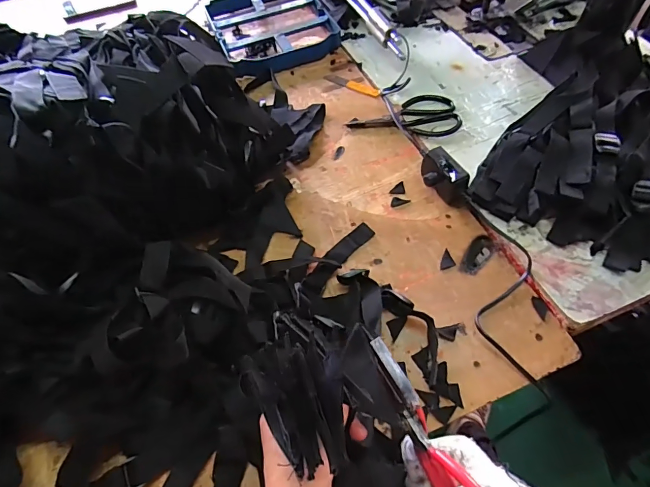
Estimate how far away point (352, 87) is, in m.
0.712
